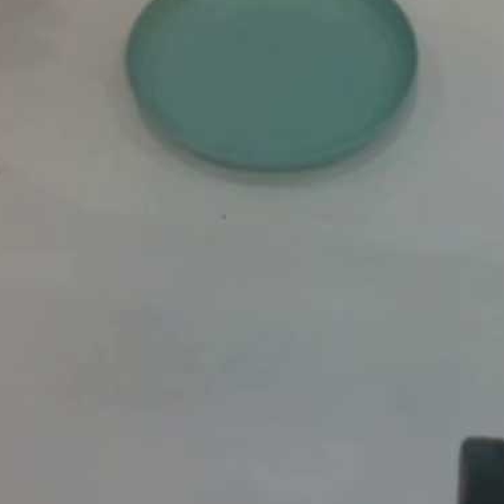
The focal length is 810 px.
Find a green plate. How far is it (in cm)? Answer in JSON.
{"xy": [263, 68], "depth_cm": 58.3}
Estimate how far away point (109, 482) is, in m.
0.430
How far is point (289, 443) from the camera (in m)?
0.443
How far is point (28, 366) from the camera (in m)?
0.463
